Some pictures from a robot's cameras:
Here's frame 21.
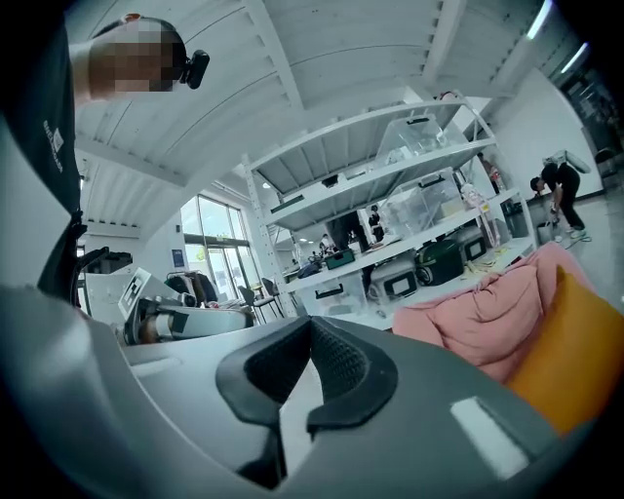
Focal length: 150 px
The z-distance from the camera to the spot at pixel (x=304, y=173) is 4.2 ft.
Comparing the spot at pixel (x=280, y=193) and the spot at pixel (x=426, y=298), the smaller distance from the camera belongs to the spot at pixel (x=426, y=298).
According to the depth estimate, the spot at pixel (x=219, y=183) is 15.7 ft from the camera.
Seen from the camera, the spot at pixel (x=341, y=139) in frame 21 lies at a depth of 3.2 ft.
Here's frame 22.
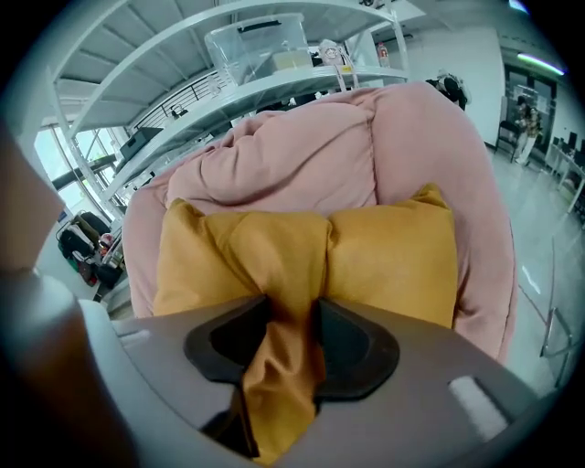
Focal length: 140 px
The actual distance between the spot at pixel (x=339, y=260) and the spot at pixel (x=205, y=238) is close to 0.4 ft.
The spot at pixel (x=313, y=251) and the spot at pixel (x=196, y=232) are 0.3 ft apart.
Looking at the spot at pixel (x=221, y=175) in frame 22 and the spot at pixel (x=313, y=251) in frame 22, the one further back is the spot at pixel (x=221, y=175) in frame 22.
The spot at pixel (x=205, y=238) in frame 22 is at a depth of 0.4 ft.
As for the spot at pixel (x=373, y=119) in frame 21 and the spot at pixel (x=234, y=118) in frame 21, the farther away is the spot at pixel (x=234, y=118) in frame 21.
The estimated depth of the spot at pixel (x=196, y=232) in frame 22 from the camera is 0.4 ft.
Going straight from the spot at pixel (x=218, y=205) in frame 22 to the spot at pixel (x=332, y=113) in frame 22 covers 0.7 ft.
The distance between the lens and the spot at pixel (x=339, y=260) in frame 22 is 0.3 ft.
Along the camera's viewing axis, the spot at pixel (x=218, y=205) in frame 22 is 0.6 ft out.
